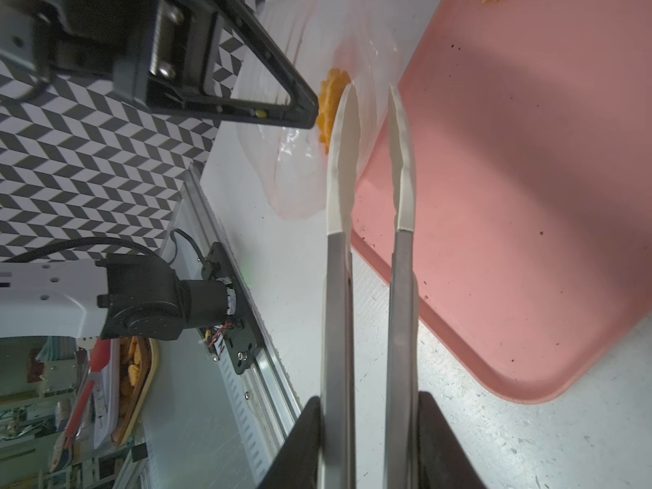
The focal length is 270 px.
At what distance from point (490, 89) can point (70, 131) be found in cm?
57.5

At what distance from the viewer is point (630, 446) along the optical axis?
0.12 metres

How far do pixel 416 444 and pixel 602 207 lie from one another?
167 millimetres

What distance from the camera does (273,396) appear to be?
32.6 cm

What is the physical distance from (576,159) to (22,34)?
0.859ft

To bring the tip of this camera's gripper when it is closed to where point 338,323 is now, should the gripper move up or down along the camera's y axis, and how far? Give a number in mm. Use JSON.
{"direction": "up", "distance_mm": 32}

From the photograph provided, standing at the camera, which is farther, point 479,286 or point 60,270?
point 60,270

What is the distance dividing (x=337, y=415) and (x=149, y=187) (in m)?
0.62

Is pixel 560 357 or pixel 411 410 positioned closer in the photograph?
pixel 411 410

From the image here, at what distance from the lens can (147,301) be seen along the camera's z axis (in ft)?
1.00

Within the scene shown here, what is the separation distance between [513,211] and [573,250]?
0.130 feet

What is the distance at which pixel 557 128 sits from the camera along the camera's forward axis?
0.16 m

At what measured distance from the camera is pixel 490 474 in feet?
0.54

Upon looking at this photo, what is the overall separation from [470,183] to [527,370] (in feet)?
0.40

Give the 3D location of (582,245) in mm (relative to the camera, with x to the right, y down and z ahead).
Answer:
(148, 1, 146)

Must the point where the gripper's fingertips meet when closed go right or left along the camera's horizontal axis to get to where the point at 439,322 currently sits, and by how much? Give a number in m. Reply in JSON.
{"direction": "right", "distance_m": 0.071}

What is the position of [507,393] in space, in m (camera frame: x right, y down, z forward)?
(0.114, 0.087, 0.160)

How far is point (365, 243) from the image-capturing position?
252mm

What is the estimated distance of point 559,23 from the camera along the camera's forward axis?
0.17 meters

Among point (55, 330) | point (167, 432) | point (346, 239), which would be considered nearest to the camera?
point (346, 239)

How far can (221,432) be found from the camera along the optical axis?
0.39 m

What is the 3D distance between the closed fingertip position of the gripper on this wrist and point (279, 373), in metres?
0.25

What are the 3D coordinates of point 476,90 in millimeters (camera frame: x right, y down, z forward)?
(113, -107, 199)

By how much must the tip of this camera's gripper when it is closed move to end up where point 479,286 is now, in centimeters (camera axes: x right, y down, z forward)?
(9.4, -2.7, 8.9)

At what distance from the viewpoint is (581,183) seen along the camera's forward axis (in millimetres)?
150

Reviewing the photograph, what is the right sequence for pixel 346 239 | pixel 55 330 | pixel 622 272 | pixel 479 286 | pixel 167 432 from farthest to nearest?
pixel 167 432 → pixel 55 330 → pixel 479 286 → pixel 622 272 → pixel 346 239

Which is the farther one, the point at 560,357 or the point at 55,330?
the point at 55,330
